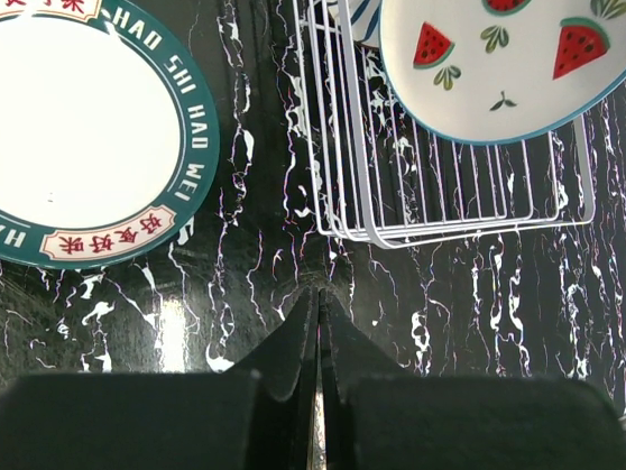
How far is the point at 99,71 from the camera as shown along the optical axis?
320 mm

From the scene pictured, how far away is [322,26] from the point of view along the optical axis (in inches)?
17.21

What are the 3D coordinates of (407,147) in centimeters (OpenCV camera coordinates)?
(10.5, -9.7, 48.1)

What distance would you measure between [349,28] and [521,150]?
0.39 m

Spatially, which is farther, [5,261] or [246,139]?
[246,139]

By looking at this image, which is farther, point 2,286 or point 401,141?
point 401,141

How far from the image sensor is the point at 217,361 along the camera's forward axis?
0.08m

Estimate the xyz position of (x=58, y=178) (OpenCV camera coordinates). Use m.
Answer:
(-0.173, -0.038, 0.302)

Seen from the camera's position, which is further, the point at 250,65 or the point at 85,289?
the point at 250,65

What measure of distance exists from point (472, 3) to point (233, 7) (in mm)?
206

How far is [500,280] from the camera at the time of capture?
542 millimetres

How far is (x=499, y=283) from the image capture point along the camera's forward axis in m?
0.54

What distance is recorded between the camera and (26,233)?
11.12 inches

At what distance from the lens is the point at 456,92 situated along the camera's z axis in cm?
31.3

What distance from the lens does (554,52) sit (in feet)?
0.90

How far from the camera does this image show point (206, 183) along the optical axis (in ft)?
1.10

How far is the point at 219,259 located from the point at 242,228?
3.4 cm

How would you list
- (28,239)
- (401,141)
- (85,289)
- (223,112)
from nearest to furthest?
(28,239) < (85,289) < (223,112) < (401,141)

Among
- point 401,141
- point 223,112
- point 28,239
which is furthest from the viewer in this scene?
point 401,141

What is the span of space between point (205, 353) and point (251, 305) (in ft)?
0.17

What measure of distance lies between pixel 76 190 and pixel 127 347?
117 mm

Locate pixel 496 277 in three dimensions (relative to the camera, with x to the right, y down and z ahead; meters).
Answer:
(0.230, 0.053, 0.537)

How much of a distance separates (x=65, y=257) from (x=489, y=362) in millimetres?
460
